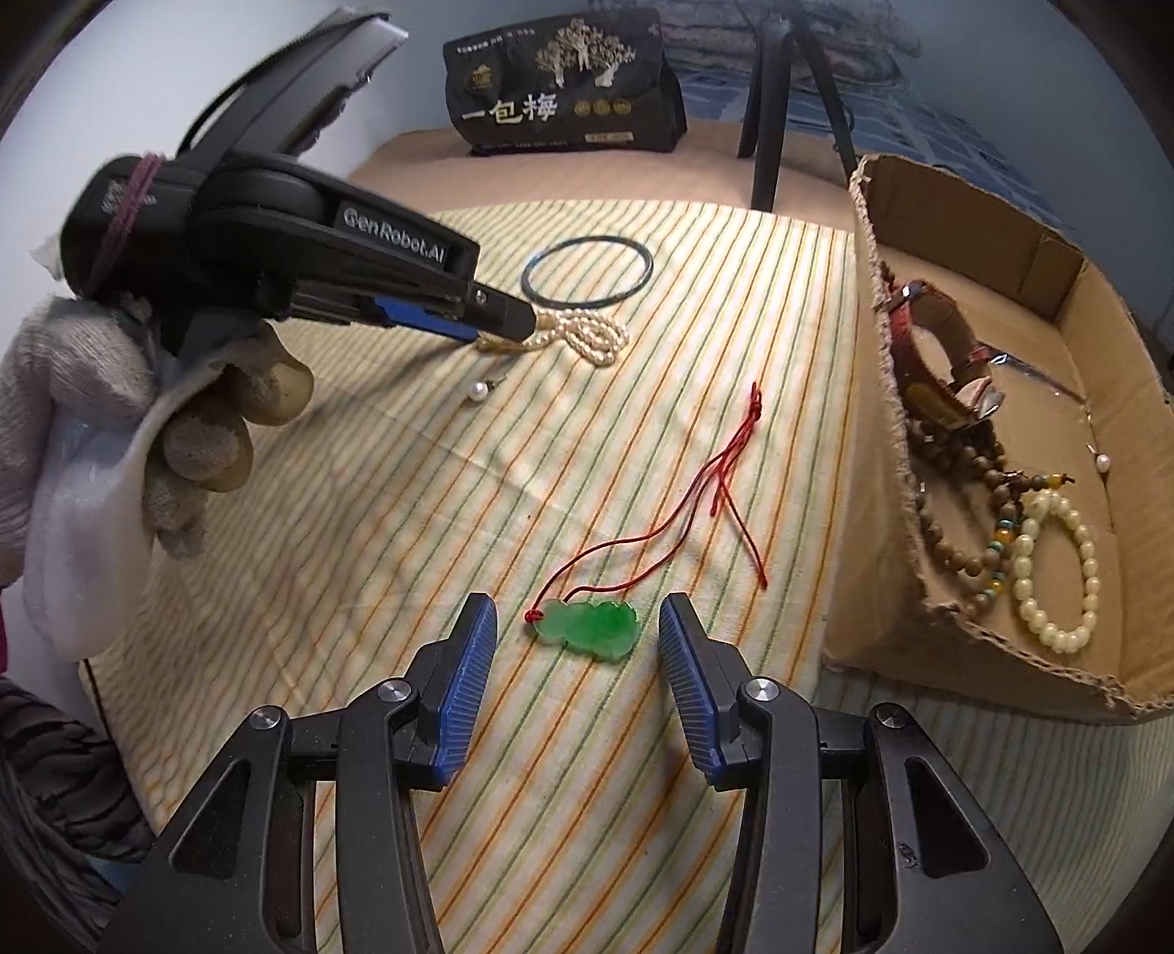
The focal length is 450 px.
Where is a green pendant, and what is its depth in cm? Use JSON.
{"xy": [605, 630], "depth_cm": 12.7}
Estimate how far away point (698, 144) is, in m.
0.326
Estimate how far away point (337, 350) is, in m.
0.229
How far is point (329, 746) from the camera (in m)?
0.061
